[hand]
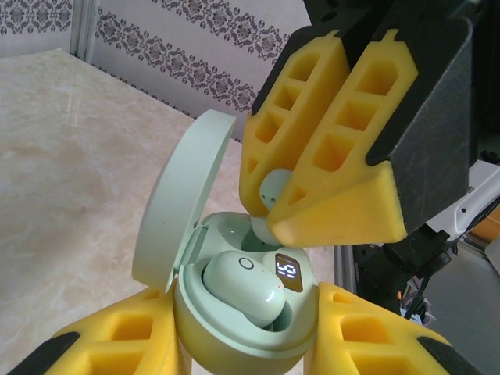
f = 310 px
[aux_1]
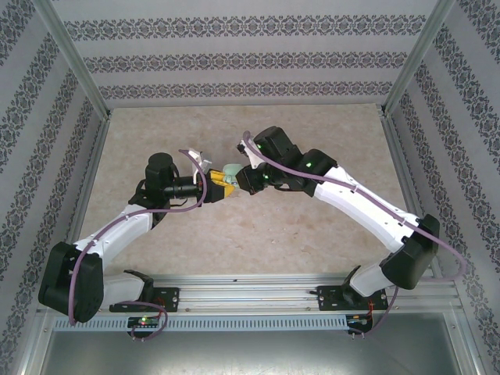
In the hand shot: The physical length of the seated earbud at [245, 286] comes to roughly 2 cm.
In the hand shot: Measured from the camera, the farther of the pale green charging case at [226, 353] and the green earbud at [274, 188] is the green earbud.
